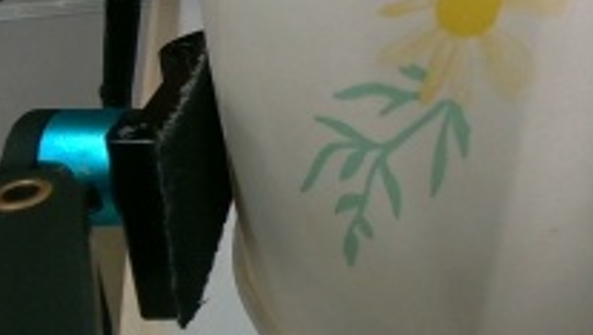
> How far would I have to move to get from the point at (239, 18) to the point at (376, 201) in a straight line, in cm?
about 2.9cm
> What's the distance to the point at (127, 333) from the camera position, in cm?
about 18.4cm
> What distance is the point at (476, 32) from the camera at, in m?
about 0.070m
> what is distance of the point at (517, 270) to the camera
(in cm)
about 8.1cm
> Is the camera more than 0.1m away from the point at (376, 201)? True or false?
false
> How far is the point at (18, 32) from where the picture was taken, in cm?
about 146.6cm
